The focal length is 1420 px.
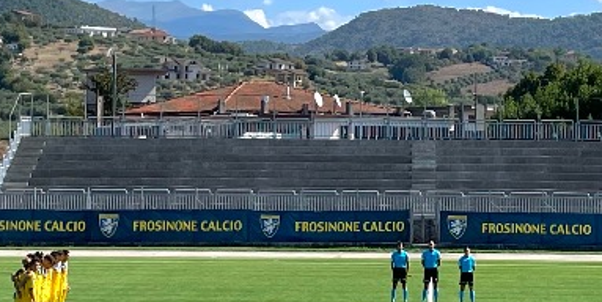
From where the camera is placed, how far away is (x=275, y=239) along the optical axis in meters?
62.9

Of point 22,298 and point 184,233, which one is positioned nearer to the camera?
point 22,298

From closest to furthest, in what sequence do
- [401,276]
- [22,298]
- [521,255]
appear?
[22,298] → [401,276] → [521,255]

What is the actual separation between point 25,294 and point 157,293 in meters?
12.2

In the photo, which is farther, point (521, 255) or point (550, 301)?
point (521, 255)

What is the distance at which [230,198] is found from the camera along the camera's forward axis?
65715 millimetres

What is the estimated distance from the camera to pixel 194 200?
66116 millimetres

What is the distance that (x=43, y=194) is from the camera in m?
66.3

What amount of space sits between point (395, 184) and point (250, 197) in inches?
431

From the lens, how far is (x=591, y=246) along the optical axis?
201 feet

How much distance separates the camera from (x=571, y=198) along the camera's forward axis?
210 feet

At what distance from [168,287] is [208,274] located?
542cm

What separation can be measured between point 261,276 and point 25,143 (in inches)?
1466

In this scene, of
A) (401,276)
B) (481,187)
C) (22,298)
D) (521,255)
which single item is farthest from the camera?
(481,187)

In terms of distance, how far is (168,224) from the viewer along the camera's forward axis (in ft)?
208

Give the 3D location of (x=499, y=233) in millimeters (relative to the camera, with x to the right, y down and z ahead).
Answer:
(8642, 3617, 61764)

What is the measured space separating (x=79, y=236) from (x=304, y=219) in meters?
9.84

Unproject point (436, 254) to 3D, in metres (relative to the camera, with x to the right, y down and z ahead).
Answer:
(3.34, 2.55, 35.14)

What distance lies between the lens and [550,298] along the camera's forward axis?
126 ft

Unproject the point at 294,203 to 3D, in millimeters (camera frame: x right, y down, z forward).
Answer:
(-277, 2400, 65143)

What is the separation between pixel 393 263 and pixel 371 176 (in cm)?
3900

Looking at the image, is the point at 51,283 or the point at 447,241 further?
the point at 447,241

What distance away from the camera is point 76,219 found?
208 feet
